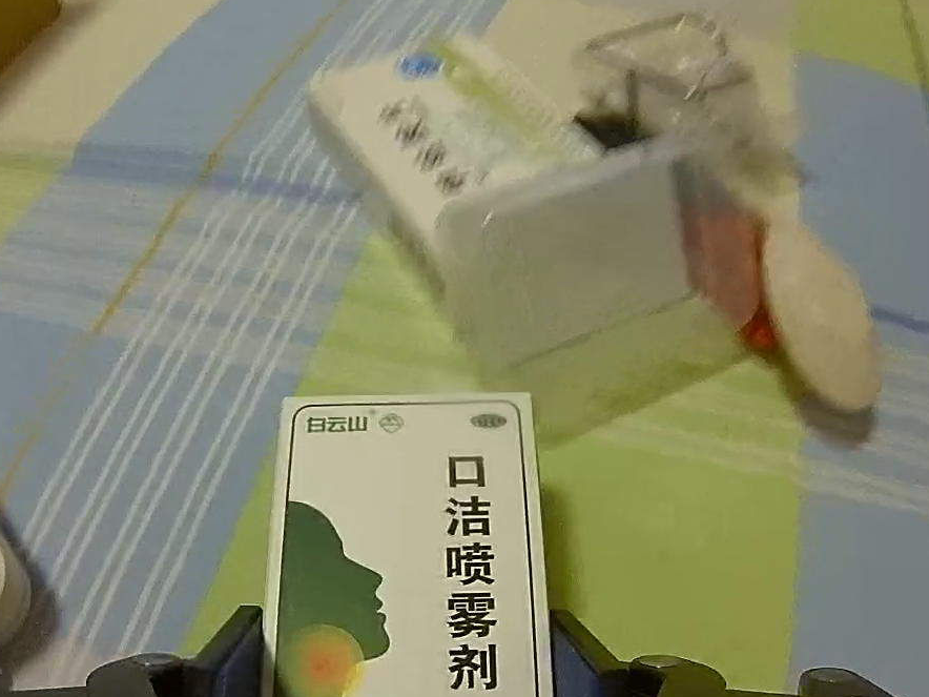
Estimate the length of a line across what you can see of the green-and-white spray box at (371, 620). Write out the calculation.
True size ≈ 4.4 cm
Edges: (267, 623), (549, 615)
Size in the image = √((549 − 267)² + (623 − 615)²) = 282 px
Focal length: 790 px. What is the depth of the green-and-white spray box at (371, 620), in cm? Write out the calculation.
Distance = focal length × true size ÷ size in the image = 790 × 4.4 ÷ 282 = 12.3 cm
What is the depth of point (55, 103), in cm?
32.2
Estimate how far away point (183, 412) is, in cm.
22.6
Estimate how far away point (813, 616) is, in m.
0.181
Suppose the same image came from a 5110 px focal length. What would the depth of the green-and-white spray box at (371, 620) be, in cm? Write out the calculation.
Distance = focal length × true size ÷ size in the image = 5110 × 4.4 ÷ 282 = 79.7 cm
